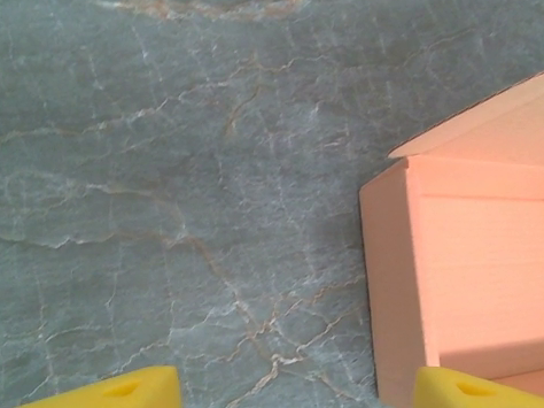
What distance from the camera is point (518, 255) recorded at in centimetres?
25.6

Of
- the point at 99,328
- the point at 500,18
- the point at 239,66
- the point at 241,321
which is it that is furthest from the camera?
the point at 500,18

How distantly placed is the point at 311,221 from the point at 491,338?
4.80 inches

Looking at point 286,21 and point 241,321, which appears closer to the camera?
point 241,321

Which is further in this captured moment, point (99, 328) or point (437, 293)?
point (437, 293)

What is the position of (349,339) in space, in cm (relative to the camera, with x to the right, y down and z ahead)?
(3.6, 6.2, 20.4)

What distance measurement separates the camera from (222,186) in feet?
0.65

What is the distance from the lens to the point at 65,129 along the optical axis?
178 millimetres

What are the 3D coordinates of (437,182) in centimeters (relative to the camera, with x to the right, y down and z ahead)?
(8.3, -1.1, 22.2)

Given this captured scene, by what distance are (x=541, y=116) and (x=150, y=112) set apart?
14.6 cm

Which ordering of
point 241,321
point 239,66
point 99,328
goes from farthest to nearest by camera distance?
1. point 239,66
2. point 241,321
3. point 99,328

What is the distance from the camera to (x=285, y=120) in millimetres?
216

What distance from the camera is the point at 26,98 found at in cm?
17.5

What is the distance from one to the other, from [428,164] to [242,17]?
0.366 feet

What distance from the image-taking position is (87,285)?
0.17 m

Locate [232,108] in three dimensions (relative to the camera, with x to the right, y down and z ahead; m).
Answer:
(-0.018, -0.043, 0.207)

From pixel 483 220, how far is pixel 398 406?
0.390ft

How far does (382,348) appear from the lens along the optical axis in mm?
199

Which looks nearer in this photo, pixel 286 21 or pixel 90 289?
pixel 90 289

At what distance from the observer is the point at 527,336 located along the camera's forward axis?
246mm

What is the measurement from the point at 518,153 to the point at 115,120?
17.0cm

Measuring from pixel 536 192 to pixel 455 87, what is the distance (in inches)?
3.04

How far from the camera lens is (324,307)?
0.667 feet
